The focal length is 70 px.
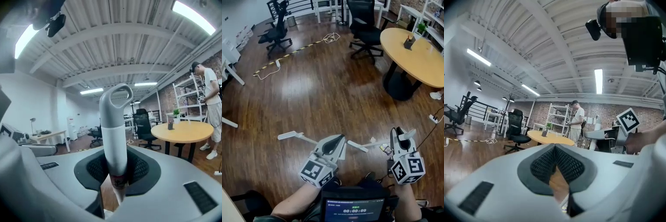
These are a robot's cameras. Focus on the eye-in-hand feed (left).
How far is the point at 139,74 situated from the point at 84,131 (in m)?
6.24

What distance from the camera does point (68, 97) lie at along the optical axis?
444.3 centimetres

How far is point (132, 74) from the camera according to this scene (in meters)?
3.74

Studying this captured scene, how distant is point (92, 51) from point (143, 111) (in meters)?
3.01

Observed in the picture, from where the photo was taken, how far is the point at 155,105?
5.71 meters

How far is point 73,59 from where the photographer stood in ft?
7.17

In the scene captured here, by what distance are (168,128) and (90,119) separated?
6.80 meters

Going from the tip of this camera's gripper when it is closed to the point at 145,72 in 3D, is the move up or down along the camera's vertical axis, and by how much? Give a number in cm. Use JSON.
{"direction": "up", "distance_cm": 211.5}

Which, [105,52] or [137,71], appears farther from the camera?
[137,71]

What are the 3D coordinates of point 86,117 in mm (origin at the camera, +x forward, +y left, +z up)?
(6358, 2420, -660)

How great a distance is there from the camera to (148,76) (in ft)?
12.74

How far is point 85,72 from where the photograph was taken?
3.19 m

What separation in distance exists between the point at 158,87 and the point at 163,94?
3.099ft

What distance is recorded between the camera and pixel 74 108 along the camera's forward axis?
4.95m

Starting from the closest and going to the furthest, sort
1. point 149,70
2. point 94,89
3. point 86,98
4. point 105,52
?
point 105,52 → point 149,70 → point 94,89 → point 86,98

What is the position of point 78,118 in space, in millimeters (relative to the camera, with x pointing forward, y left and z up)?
(5299, 2713, -597)

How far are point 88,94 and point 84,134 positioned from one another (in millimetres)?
3635

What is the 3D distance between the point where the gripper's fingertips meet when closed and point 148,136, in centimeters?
197.4

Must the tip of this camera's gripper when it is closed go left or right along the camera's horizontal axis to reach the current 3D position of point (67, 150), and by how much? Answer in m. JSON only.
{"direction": "left", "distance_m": 2.004}

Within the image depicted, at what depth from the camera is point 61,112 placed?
338.2cm

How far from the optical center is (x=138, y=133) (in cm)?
187.7

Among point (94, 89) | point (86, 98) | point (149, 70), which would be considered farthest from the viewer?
point (86, 98)

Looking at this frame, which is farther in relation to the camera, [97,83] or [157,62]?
[97,83]

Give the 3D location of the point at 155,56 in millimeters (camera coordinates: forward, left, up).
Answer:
(2110, -2037, 2604)

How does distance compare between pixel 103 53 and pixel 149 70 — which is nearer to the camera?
pixel 103 53

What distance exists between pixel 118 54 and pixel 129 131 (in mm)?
4527

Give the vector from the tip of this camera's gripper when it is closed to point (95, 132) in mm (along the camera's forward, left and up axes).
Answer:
(2943, 773, -990)
